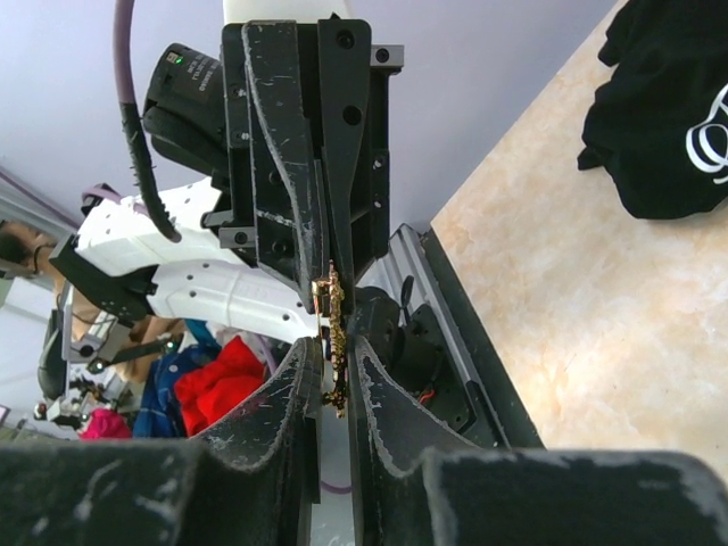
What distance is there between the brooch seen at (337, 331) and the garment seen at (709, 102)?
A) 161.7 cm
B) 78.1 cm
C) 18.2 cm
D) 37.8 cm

D

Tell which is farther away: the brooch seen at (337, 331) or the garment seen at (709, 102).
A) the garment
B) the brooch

A

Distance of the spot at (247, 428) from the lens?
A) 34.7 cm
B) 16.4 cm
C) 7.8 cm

C

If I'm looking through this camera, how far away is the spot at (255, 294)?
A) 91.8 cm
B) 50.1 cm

B

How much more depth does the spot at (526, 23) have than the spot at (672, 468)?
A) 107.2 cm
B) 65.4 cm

B

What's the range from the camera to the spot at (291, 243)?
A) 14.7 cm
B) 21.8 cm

B

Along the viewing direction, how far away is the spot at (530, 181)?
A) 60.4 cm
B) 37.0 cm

A

